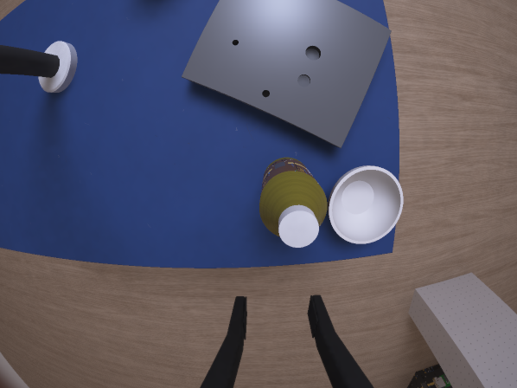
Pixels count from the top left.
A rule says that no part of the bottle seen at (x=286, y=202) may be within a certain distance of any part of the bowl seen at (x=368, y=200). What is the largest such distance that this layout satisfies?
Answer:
Roughly 2 cm
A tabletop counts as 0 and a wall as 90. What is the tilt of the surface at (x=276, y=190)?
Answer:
Roughly 60 deg
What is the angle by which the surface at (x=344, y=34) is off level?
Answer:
Roughly 0 deg
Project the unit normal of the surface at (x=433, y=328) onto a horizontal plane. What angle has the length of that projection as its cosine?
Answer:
Roughly 0 deg
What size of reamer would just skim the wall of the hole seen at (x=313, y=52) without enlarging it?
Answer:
Roughly 2 cm
